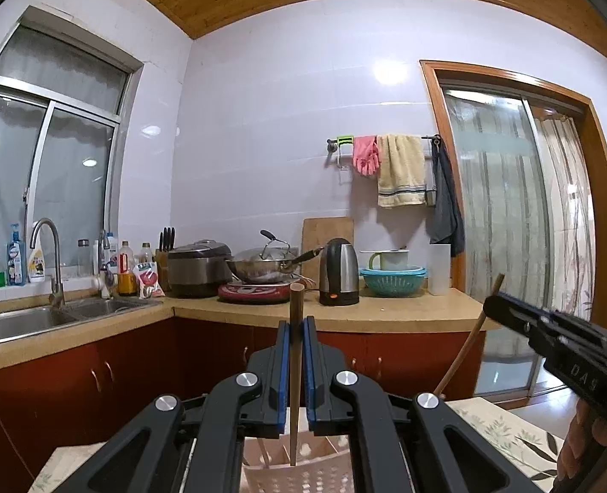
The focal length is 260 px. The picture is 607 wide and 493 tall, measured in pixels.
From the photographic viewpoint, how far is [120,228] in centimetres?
123.2

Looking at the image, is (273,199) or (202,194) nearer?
(273,199)

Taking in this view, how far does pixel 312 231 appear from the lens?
1329mm

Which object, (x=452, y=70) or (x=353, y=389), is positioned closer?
(x=353, y=389)

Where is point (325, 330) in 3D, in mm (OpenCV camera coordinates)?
(66, 244, 736)

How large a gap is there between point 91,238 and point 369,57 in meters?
1.982

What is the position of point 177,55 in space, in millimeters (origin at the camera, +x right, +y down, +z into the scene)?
(-1010, -1597, 1529)

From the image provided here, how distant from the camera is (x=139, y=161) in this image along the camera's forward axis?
1351 mm

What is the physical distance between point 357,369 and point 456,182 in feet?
3.292

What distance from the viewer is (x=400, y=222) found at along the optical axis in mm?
1231

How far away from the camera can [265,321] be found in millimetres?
796

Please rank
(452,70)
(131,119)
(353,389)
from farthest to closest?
(131,119) > (452,70) > (353,389)

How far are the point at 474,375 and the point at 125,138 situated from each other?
204.2 cm

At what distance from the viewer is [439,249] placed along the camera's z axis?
38.31 inches

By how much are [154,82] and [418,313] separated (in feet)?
6.832

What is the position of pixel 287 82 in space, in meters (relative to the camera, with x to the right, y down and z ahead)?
(-0.088, -1.027, 1.401)

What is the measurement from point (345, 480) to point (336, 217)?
1.156m

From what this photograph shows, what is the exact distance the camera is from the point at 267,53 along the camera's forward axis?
4.746 feet

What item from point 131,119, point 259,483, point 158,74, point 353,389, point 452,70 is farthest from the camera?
point 158,74

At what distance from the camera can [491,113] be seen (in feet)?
4.134

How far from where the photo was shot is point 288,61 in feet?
4.596

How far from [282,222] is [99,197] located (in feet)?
3.809

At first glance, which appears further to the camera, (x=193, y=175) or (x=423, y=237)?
(x=193, y=175)
